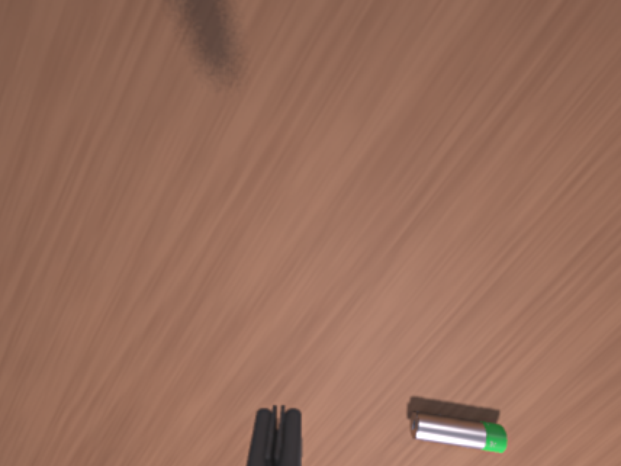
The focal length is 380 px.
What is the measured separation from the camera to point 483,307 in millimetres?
187

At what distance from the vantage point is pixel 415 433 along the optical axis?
20.0cm

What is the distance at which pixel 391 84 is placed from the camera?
154 mm

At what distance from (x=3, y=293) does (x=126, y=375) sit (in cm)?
7.2

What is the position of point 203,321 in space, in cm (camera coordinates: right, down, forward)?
(-5.4, 4.5, 19.5)

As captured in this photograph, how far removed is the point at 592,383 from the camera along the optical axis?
20.1 centimetres

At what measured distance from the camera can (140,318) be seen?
0.20m

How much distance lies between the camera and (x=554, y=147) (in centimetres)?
16.0

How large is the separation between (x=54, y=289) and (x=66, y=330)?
2.4cm

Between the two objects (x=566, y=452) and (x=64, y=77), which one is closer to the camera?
(x=64, y=77)

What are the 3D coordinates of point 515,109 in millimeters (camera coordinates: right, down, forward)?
(85, -51, 156)

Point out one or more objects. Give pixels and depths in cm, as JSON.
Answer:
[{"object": "battery", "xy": [457, 431], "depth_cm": 19.9}]

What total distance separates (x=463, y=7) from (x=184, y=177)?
131mm

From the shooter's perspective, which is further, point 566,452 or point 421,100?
point 566,452

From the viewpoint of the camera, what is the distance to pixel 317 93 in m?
0.16

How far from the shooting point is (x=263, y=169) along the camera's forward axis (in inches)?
6.61

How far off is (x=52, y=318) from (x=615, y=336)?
0.29m
